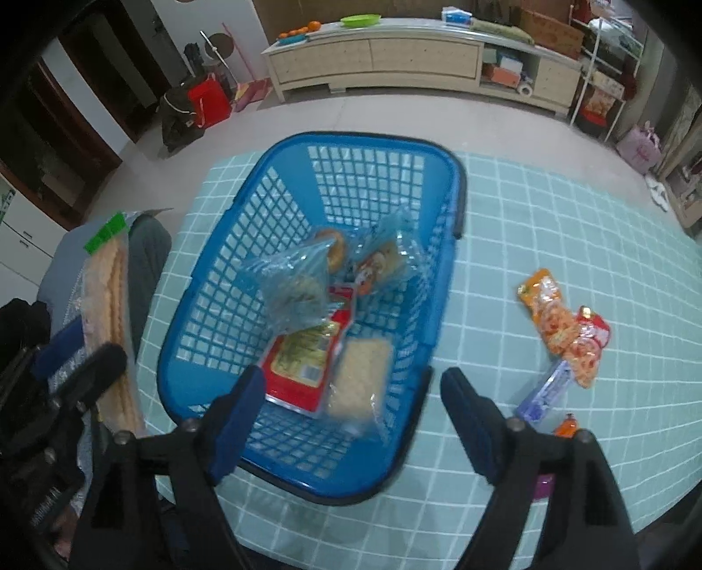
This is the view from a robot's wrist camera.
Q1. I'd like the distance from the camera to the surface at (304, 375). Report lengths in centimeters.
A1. The range from the camera to the surface at (304, 375) is 25.3 centimeters.

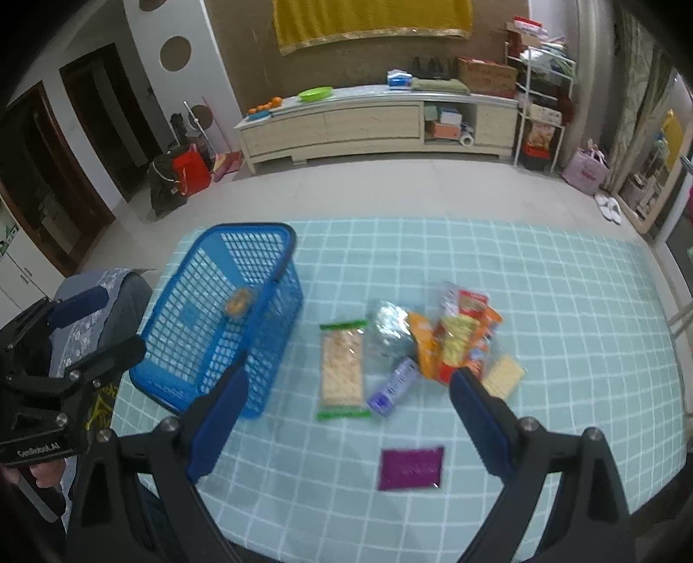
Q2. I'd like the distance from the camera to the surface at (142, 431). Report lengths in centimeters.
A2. The range from the camera to the surface at (142, 431) is 30.2 centimeters.

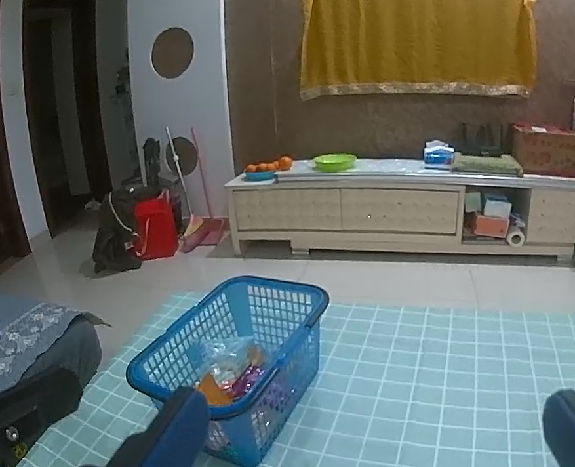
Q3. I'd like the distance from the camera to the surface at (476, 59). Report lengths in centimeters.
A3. The range from the camera to the surface at (476, 59) is 163.7 centimeters.

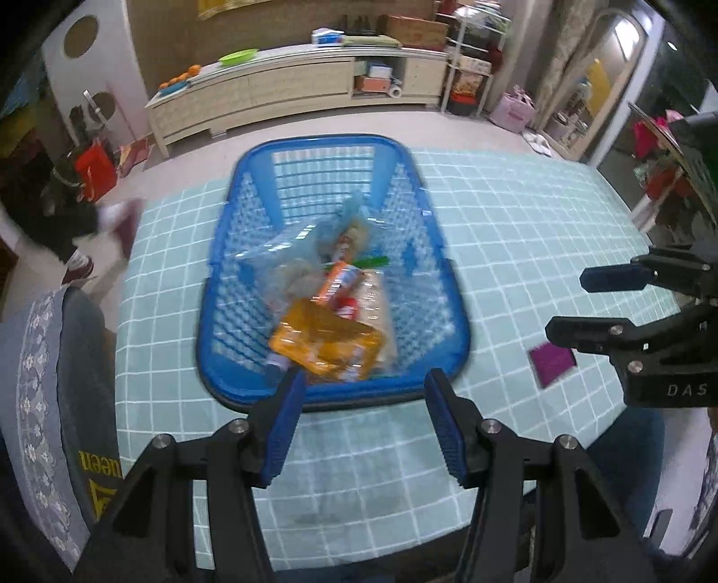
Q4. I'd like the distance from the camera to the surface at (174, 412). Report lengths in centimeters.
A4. The range from the camera to the surface at (174, 412) is 23.1 centimeters.

